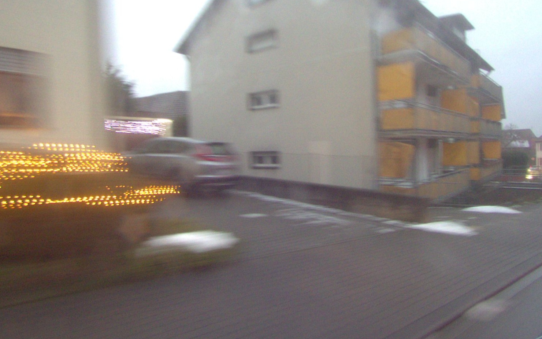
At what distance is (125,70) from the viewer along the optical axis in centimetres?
703

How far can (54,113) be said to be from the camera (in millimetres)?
6179

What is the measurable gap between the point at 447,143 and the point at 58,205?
21571 mm

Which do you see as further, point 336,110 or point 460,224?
point 336,110

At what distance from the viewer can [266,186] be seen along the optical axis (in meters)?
11.5

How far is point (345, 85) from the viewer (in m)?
14.9

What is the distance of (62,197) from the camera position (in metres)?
3.76

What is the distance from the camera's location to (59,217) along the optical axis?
3784mm

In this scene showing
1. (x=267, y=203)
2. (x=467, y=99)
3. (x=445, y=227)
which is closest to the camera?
(x=445, y=227)

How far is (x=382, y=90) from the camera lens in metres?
14.2

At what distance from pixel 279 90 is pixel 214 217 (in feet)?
34.5

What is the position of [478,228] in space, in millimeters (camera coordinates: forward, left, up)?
(8261, -4553, -1232)

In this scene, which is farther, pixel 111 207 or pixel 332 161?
pixel 332 161

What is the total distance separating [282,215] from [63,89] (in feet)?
16.2

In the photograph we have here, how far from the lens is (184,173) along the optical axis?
10.1 metres

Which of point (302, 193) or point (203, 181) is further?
point (302, 193)

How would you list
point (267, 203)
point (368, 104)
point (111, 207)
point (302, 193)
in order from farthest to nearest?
point (368, 104) > point (302, 193) > point (267, 203) > point (111, 207)

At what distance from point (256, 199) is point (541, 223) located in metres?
7.19

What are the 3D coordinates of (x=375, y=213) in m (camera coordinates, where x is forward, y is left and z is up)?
(9.05, -2.56, -1.02)

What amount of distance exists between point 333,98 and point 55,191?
13.0 meters

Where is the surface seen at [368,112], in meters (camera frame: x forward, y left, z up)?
(14.33, -3.78, 2.14)

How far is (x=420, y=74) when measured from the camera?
57.0ft

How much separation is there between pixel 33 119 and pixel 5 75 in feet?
2.62
